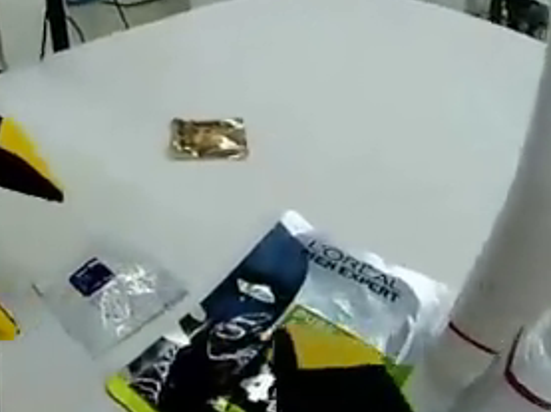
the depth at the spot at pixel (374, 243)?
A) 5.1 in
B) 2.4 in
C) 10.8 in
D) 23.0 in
C

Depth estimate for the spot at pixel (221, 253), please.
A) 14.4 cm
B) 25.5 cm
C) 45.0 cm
B

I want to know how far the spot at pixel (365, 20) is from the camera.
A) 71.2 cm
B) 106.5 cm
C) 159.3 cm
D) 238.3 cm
A

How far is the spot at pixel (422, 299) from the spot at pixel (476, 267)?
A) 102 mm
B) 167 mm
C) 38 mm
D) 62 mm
D

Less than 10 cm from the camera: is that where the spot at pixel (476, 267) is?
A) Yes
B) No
B

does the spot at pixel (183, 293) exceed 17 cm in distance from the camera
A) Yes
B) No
A

